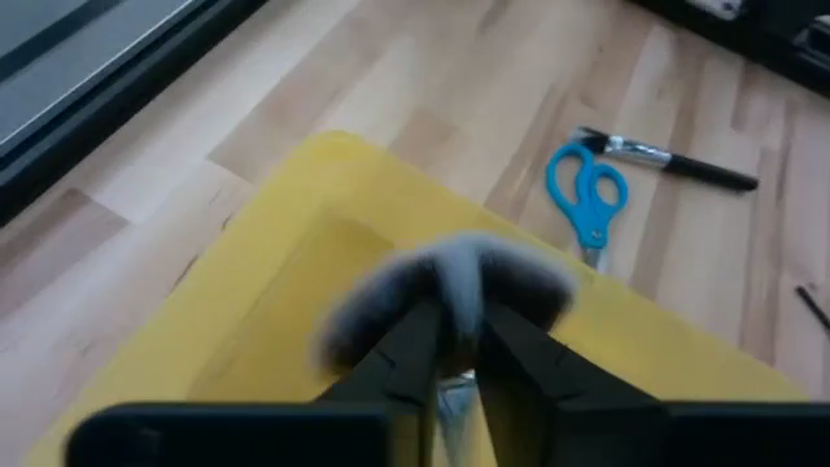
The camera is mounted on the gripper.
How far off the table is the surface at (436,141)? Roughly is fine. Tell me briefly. Its height is 0.00m.
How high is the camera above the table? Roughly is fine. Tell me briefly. It's 0.23m up.
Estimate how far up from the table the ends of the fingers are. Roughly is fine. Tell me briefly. The tips are 0.12m up.
